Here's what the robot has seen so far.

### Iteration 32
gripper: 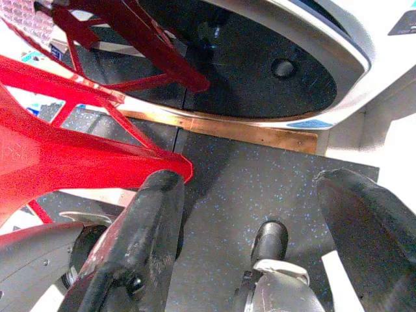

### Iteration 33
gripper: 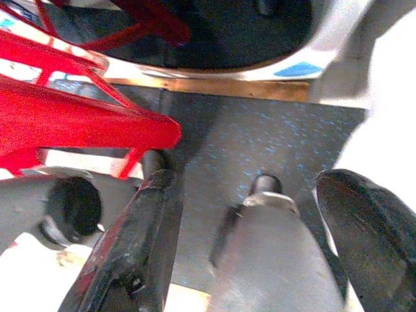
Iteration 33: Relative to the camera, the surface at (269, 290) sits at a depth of 0.122 m.
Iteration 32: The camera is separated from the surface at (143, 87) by 0.572 m.
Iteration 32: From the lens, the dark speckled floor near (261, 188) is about 0.625 m away.
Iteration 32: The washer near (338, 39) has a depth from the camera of 0.189 m.
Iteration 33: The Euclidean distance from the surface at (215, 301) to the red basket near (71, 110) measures 0.352 m.
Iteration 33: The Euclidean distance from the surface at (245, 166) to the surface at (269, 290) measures 0.493 m.
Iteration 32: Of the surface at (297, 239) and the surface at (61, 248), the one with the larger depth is the surface at (297, 239).
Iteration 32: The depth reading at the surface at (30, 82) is 0.519 m.
